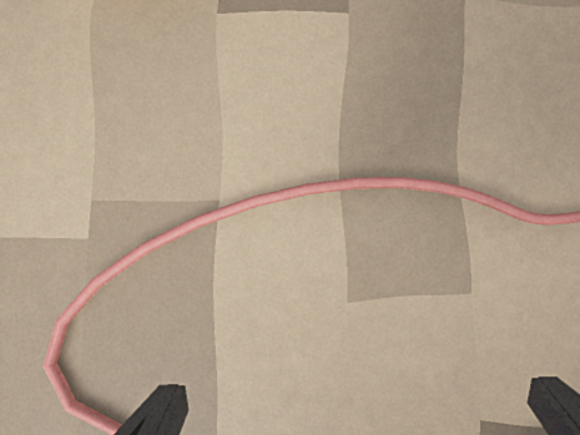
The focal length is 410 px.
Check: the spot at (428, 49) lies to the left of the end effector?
nope
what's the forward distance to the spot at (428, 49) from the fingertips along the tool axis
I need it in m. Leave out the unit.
0.120
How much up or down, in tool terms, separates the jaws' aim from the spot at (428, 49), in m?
0.086 up
